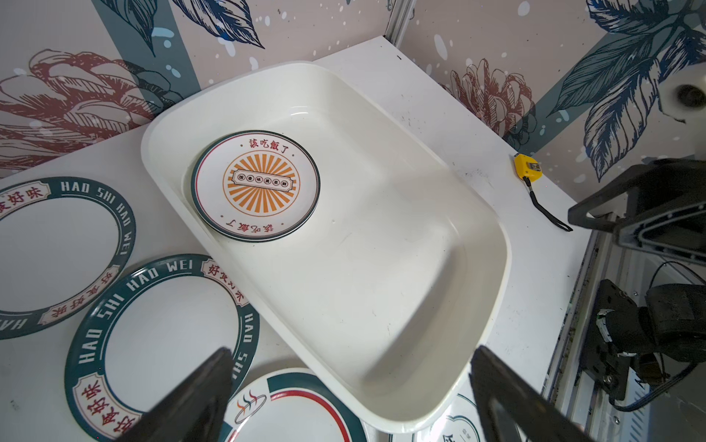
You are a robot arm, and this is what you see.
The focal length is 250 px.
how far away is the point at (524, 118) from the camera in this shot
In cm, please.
62.9 cm

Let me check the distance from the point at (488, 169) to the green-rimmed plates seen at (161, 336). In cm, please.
63.7 cm

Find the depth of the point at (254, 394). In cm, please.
27.3 cm

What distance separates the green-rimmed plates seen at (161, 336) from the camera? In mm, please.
281 mm

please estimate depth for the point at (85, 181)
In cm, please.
32.3 cm

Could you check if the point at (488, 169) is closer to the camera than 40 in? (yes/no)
yes

